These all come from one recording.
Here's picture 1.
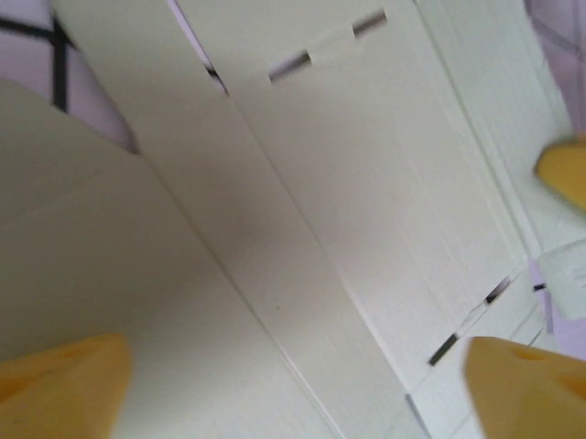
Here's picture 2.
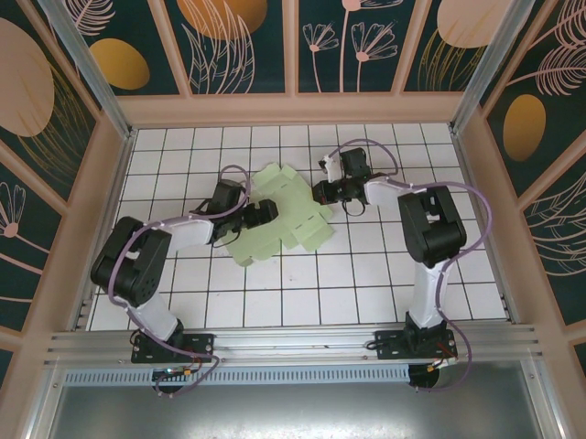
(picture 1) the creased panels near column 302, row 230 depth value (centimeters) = 14.2
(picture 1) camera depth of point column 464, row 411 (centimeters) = 19.4
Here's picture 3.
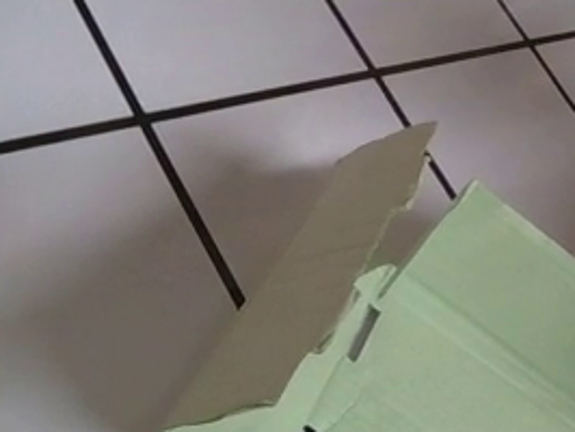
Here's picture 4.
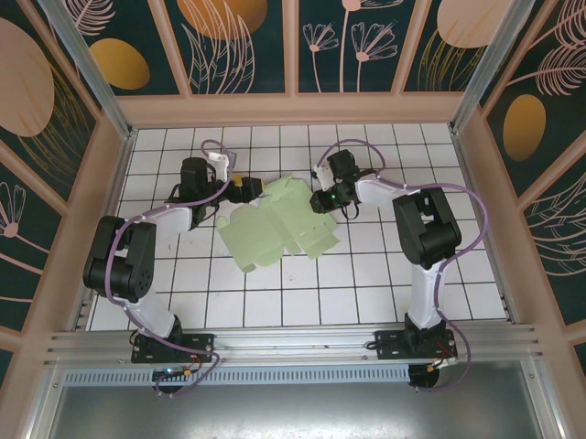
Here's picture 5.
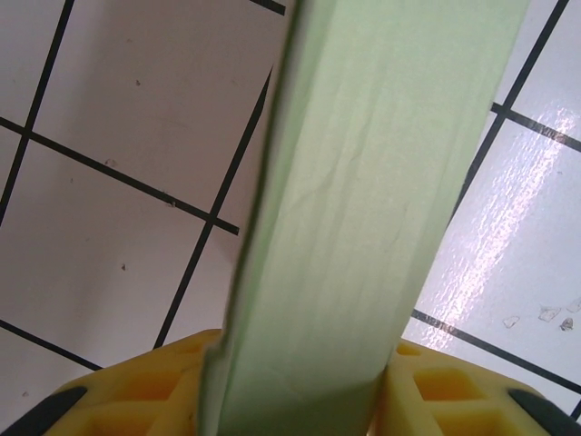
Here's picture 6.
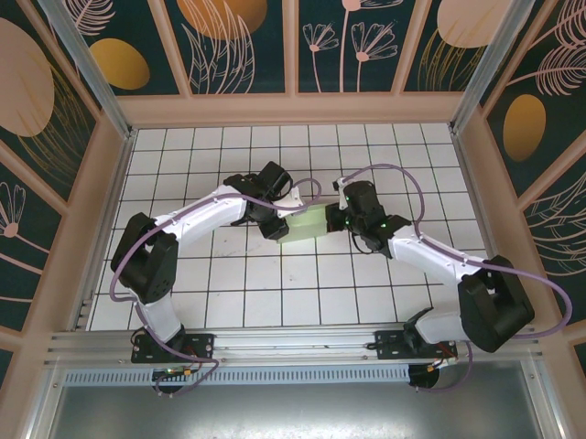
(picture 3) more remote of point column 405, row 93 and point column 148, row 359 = point column 405, row 93
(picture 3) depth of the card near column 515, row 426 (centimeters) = 26.7
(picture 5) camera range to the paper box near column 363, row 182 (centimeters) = 6.0
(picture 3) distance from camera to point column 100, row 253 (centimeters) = 23.8
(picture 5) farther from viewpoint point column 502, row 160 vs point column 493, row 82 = point column 502, row 160
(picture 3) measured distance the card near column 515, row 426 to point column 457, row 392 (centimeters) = 2.3
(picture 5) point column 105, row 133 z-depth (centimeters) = 17.1
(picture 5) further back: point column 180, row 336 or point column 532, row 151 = point column 180, row 336
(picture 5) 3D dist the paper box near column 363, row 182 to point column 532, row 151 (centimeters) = 13.9
